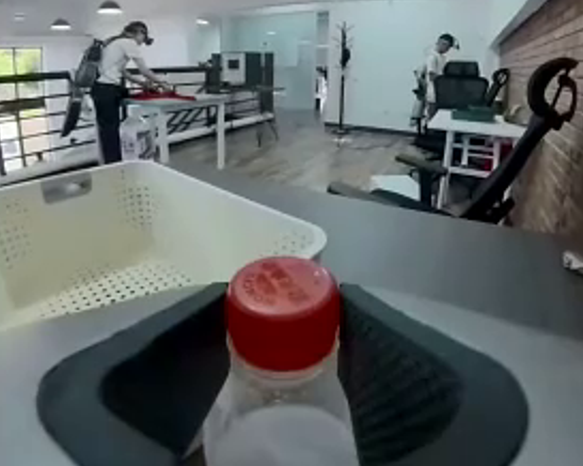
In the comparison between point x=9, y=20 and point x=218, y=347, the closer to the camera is point x=218, y=347.
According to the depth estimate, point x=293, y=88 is 17 feet from the camera.
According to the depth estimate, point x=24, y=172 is 8 feet from the camera.
